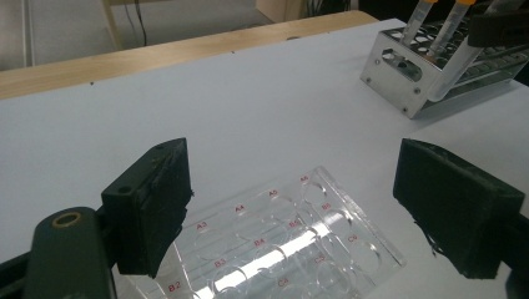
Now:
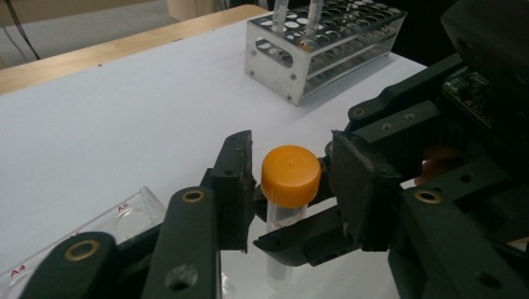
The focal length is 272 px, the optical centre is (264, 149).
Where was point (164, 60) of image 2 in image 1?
[286, 55]
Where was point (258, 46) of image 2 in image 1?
[383, 56]
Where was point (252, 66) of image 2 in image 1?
[371, 74]
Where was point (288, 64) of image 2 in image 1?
[414, 77]
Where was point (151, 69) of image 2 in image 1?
[275, 62]
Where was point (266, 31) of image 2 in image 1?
[398, 43]
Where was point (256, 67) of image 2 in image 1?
[375, 76]
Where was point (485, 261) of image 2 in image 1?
on the gripper
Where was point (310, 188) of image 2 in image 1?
moved
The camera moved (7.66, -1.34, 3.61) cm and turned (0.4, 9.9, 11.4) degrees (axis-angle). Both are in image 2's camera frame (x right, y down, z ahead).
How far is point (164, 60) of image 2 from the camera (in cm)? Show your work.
In image 1: (286, 55)
Lens distortion: small
With the camera's turn undone = (286, 55) rotated by (-0.4, -9.9, -11.4) degrees = (220, 59)
Parallax in x = 220 − 164 = 56 px
Pixels from centre = 220 − 264 = -44 px
Depth = (focal length × move right − pixels from centre × move ahead) ÷ parallax = (272 × 7.66 − (-44) × 3.61) ÷ 56 = (2083.52 − (-158.84)) ÷ 56 = 2242.36 ÷ 56 = 40.0 cm
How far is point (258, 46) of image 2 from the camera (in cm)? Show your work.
In image 1: (383, 56)
Lens distortion: small
With the camera's turn undone = (383, 56) rotated by (-0.4, -9.9, -11.4) degrees = (312, 47)
Parallax in x = 312 − 258 = 54 px
Pixels from centre = 312 − 264 = 48 px
Depth = (focal length × move right − pixels from centre × move ahead) ÷ parallax = (272 × 7.66 − 48 × 3.61) ÷ 54 = (2083.52 − 173.28) ÷ 54 = 1910.24 ÷ 54 = 35.4 cm
